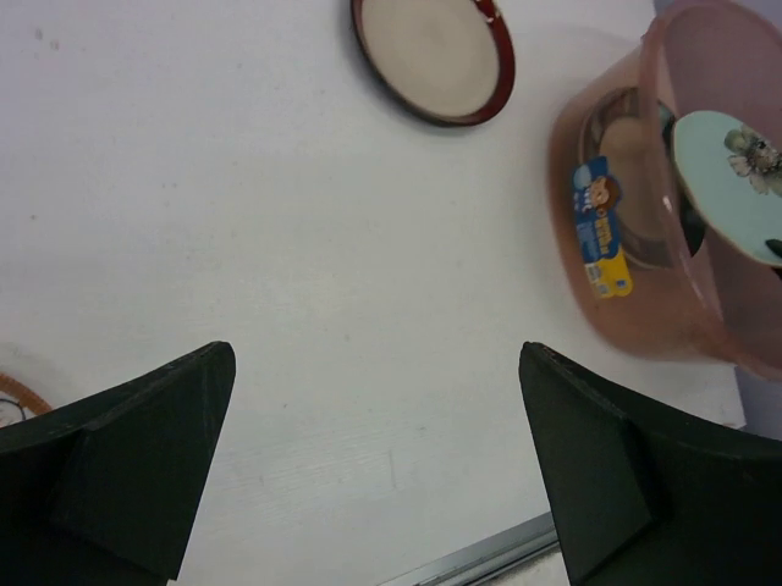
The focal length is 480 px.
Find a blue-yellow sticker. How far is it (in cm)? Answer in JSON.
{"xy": [595, 189], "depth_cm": 47.8}
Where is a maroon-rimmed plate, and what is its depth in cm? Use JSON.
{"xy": [441, 54], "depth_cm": 50.9}
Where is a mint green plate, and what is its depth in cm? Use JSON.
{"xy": [728, 165], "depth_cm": 50.1}
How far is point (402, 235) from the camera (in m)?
0.454
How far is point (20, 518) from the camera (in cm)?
6.5
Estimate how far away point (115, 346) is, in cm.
32.8
